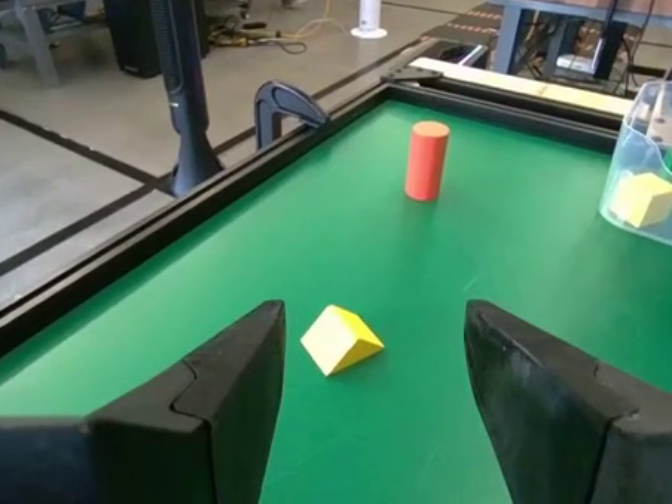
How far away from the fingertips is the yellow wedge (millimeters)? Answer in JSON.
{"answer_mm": 162}
